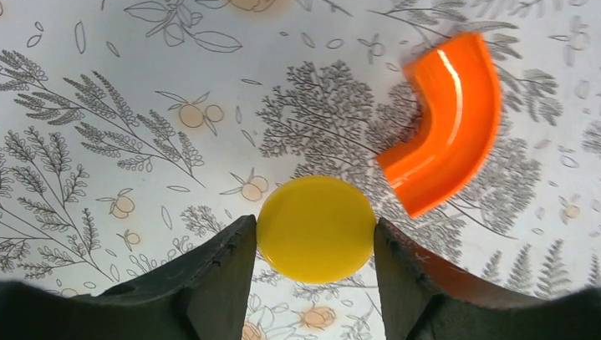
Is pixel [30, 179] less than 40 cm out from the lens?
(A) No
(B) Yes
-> B
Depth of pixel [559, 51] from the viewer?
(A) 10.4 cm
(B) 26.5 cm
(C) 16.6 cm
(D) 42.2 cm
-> C
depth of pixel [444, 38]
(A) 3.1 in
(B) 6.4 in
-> B
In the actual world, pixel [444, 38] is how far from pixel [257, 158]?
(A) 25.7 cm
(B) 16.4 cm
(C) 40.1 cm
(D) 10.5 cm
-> D
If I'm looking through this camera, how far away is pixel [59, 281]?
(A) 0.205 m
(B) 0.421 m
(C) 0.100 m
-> A
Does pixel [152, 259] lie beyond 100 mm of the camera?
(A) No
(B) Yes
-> B
